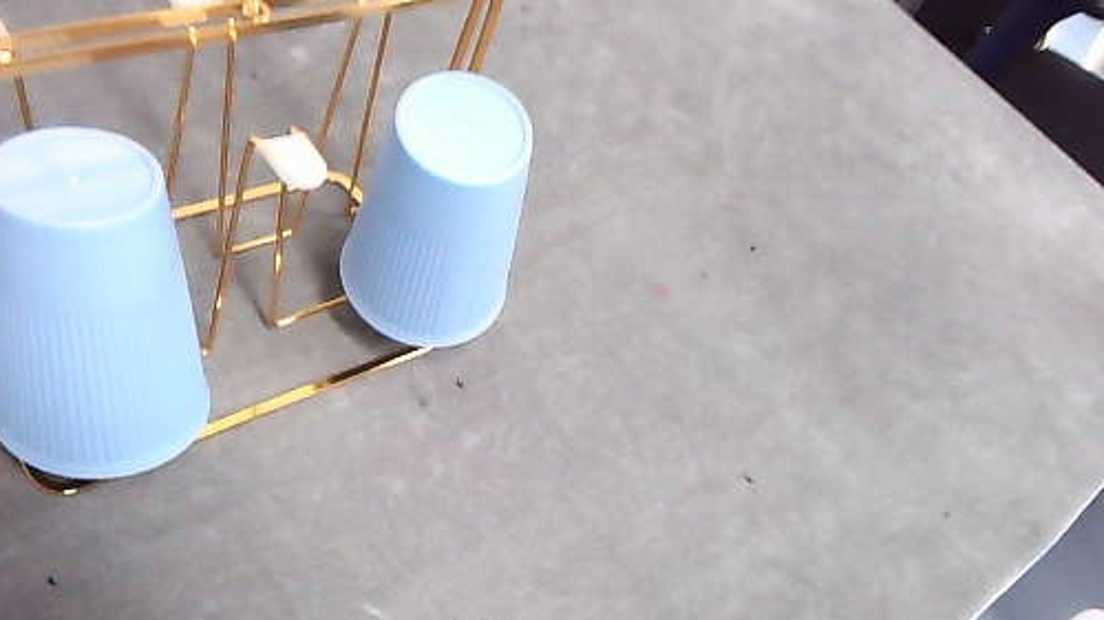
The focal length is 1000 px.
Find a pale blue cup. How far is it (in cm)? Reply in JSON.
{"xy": [98, 382], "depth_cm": 35.3}
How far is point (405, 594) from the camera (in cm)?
44.8
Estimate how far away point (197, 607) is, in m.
0.42
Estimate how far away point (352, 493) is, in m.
0.47
